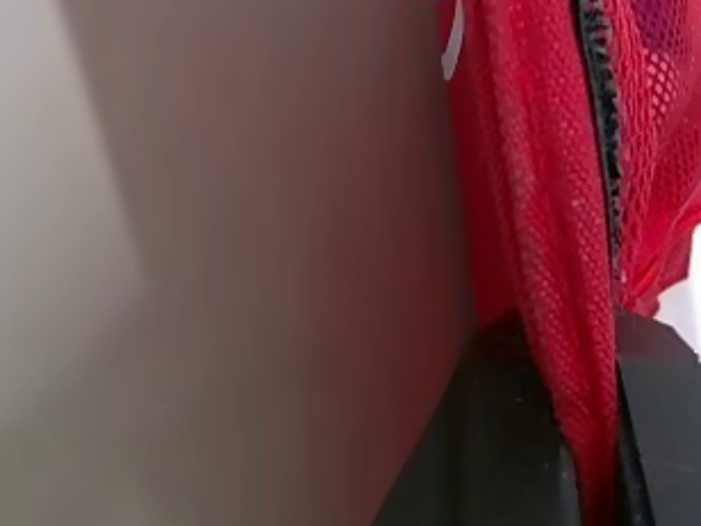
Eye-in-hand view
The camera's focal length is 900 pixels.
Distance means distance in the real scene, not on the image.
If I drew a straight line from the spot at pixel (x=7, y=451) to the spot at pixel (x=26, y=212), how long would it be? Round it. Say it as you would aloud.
Two centimetres.

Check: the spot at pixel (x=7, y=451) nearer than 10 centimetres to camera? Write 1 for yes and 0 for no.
1

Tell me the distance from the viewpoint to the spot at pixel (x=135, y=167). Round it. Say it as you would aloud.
Nine centimetres.

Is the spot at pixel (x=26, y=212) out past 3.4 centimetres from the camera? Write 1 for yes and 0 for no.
1

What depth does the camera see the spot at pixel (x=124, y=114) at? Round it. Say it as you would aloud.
Nine centimetres.

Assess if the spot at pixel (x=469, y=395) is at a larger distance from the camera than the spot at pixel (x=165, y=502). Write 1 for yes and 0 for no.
0

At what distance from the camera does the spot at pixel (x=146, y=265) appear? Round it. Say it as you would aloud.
Nine centimetres.

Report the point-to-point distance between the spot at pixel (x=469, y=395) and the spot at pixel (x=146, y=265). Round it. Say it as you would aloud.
Four centimetres.

